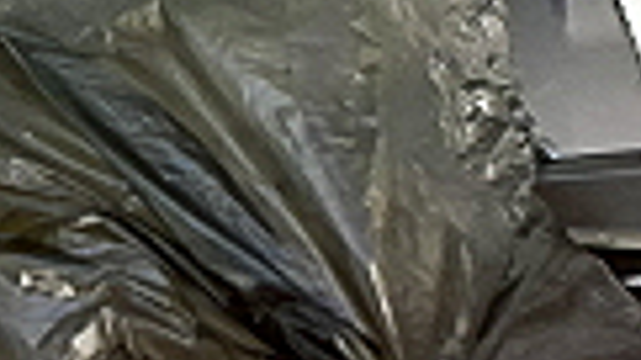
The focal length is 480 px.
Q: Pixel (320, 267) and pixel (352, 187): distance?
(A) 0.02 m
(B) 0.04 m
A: A
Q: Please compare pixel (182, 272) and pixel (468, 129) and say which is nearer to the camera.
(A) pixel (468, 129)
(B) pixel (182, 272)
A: B
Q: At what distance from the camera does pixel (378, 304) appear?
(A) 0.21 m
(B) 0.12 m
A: B
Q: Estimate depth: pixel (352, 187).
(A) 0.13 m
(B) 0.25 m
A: A
